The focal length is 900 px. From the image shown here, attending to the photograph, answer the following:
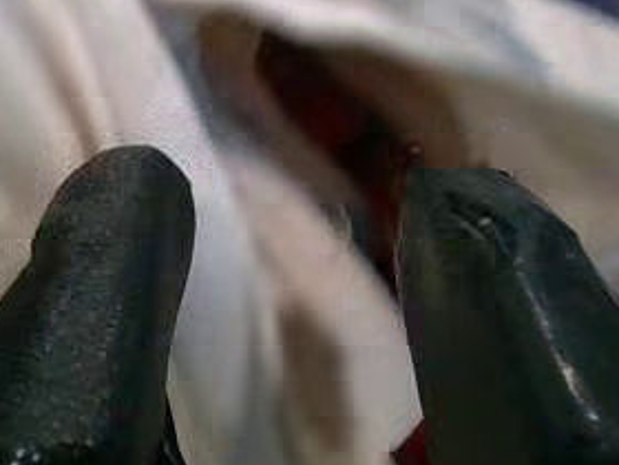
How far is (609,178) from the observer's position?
5.22 inches

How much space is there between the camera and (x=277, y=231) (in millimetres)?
124

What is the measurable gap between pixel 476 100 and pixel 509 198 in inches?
1.70

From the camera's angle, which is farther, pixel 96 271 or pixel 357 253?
pixel 357 253

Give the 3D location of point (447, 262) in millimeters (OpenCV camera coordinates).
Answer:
(12, 3, 85)

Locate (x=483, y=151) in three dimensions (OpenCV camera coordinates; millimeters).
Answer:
(25, -12, 134)

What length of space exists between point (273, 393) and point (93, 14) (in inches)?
2.19

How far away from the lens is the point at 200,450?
0.117 m

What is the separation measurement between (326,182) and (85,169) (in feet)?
0.140

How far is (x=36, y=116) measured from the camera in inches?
4.39

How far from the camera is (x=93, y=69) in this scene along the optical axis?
116 mm

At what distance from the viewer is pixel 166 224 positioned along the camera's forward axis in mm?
89

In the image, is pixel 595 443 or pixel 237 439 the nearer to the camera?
pixel 595 443

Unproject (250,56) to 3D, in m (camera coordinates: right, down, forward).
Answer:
(-0.009, -0.026, 0.130)

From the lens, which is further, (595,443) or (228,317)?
(228,317)

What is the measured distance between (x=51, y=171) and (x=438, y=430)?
0.056 metres

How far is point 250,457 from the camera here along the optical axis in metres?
0.119

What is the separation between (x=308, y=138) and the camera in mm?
135

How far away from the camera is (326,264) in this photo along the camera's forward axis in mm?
124

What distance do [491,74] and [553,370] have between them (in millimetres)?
68

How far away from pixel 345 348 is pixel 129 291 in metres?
0.053
